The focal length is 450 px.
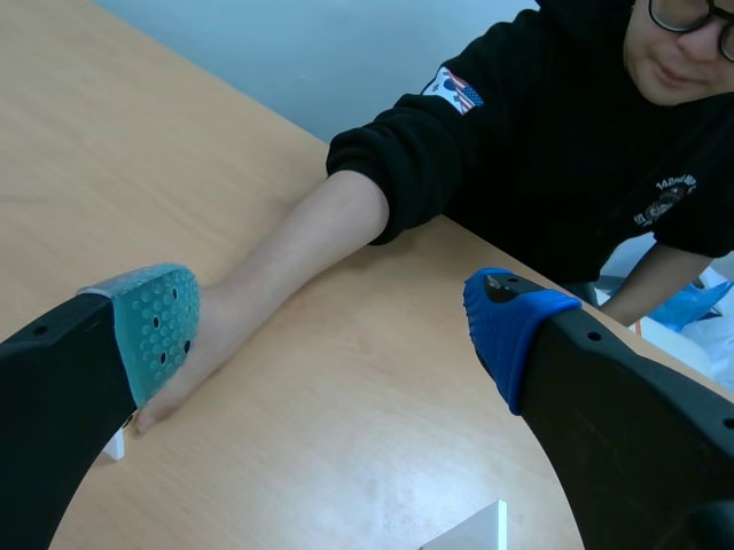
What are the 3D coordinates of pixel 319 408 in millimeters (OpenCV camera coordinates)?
(-48, 119, 392)

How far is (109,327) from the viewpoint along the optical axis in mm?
96

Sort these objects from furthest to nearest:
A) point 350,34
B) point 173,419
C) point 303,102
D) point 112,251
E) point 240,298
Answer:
point 303,102 > point 350,34 > point 112,251 > point 240,298 > point 173,419

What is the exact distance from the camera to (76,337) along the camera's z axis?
87 millimetres

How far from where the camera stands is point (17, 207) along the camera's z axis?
1.387 ft

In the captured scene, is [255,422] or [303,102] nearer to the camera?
[255,422]

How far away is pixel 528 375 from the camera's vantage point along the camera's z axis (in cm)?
10.3

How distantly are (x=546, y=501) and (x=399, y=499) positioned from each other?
0.144 meters

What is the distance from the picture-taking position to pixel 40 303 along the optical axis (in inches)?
14.54

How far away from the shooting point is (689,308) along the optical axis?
1.626 m

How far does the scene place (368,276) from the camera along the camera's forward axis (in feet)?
1.700

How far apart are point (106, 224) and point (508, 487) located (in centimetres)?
46.1

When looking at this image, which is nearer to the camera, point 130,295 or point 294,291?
point 130,295

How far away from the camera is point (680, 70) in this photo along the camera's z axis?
40.6cm

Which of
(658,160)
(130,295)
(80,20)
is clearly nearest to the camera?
(130,295)

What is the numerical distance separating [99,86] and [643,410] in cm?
71.0

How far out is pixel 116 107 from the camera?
56.9 centimetres

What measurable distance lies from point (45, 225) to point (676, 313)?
1.891 meters

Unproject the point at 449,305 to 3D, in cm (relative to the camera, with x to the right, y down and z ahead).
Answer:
(8.8, 3.9, 53.2)

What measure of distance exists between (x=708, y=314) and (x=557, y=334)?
2.058m

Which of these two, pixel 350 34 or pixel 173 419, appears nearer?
pixel 173 419

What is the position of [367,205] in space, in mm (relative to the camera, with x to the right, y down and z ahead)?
(-7, -68, 461)

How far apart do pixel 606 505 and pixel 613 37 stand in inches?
21.27
